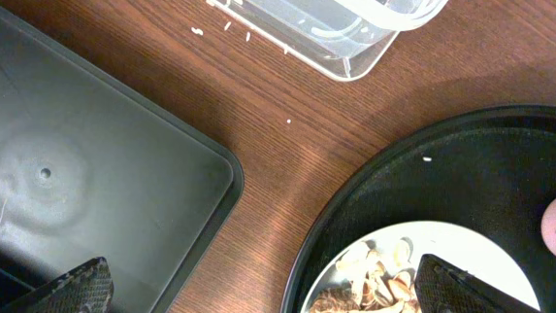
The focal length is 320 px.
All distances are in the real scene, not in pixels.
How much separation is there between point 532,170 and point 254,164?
0.22 metres

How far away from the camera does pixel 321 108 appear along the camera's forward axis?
250mm

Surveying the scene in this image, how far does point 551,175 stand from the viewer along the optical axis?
25.7 cm

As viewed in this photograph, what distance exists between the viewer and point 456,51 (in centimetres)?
25.6

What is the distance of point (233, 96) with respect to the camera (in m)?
0.24

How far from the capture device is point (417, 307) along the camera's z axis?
247 mm

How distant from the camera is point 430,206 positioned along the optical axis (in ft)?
0.83

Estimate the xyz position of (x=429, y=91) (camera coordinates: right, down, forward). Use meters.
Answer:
(0.120, -0.051, 0.255)

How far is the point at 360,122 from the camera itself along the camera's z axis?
0.25 metres

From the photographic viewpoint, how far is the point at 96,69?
23.2 cm

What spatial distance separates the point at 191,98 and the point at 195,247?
11.6 cm

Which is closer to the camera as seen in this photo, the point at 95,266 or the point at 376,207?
the point at 95,266

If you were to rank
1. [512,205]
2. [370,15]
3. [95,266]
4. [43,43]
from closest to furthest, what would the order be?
1. [95,266]
2. [370,15]
3. [43,43]
4. [512,205]

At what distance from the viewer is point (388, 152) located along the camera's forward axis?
240mm

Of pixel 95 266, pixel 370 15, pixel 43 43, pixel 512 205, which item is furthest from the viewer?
pixel 512 205

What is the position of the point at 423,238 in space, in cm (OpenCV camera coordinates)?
(11.4, 6.4, 24.9)

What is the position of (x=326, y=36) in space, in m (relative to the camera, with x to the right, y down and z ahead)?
(0.037, -0.092, 0.244)

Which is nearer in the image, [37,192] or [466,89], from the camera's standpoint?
[37,192]

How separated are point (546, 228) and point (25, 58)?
419 mm

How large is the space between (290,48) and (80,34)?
0.533ft

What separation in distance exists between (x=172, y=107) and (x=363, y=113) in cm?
15.0

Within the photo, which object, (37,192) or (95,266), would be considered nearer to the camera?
(95,266)

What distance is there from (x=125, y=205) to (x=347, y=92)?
7.66 inches
